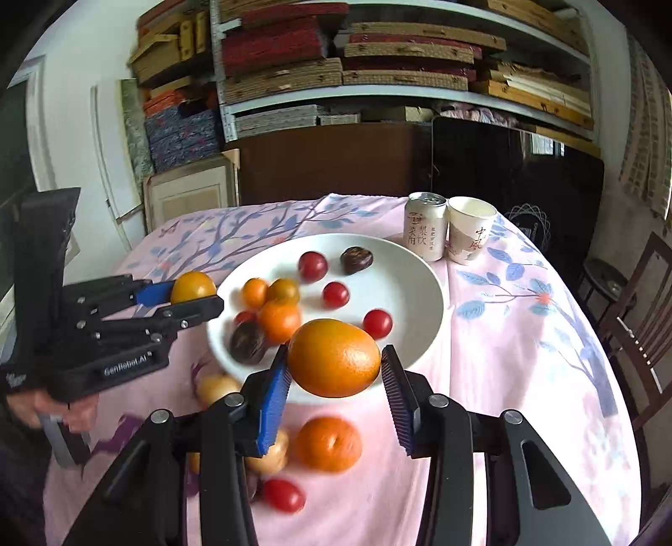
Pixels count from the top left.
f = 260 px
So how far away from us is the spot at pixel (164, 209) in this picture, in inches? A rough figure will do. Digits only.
45
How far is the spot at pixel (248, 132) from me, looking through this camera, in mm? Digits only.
1018
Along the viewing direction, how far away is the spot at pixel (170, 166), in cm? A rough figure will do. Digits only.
116
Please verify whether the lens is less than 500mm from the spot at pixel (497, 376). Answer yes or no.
yes
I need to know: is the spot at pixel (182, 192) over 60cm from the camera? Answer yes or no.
yes
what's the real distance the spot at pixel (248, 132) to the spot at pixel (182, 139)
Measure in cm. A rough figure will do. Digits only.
45
